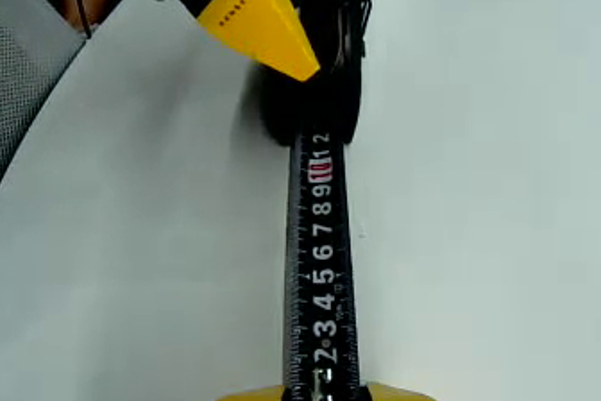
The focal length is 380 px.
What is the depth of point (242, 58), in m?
0.231
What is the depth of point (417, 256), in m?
0.149
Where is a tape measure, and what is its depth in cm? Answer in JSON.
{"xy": [322, 360], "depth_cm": 11.4}
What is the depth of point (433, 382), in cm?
12.1
